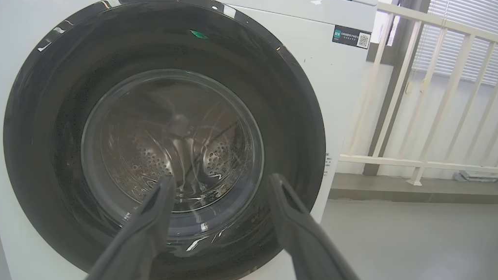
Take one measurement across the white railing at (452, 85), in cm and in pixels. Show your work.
Real size ≈ 83.7 cm
Edges: (432, 168), (468, 26)
Apparent size = √((468 - 432)² + (168 - 26)²) = 146 px
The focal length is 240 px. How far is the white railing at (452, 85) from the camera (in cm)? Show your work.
Distance from the camera = focal length · real size / apparent size = 240 · 83.7 / 146 = 137.6 cm
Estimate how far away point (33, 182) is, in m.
0.339
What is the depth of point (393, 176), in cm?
161.0
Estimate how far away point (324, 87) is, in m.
0.390
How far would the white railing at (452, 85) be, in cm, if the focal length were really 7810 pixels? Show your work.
Distance from the camera = focal length · real size / apparent size = 7810 · 83.7 / 146 = 4477.4 cm
